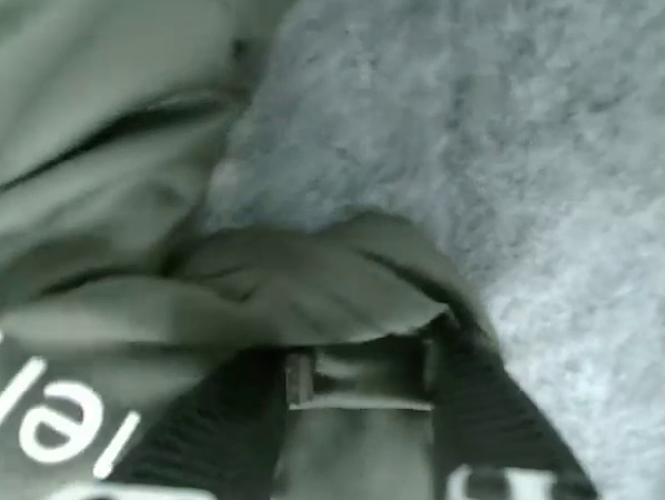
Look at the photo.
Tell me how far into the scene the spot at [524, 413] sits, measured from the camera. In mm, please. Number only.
94
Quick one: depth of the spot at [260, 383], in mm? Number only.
106
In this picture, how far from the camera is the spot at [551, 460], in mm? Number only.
83
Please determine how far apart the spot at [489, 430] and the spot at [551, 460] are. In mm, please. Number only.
11
